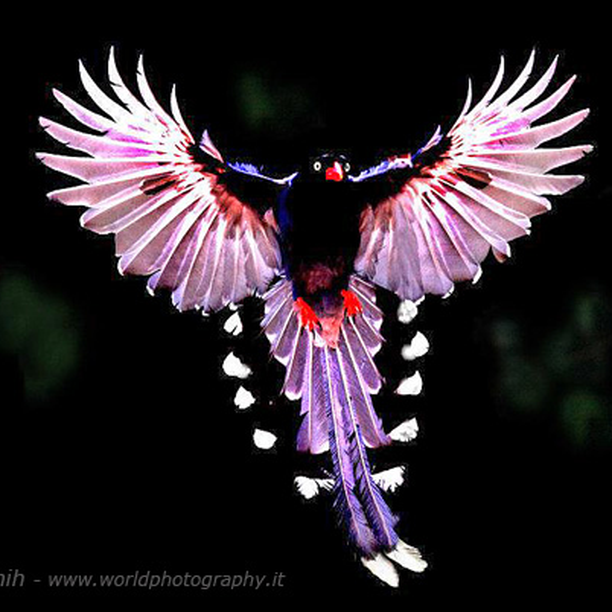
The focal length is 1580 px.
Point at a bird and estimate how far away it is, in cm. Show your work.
Location: (320, 245)
Endpoints: (51, 195), (503, 259)
Span in pixels = √((503 - 51)² + (259 - 195)²) = 457 px
True span ≈ 50.0 cm
Distance from the camera = focal length × true span / span in pixels = 1580 × 50.0 / 457 = 172.9 cm
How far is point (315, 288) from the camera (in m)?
1.74
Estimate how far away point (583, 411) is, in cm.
205.4
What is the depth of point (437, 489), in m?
2.01
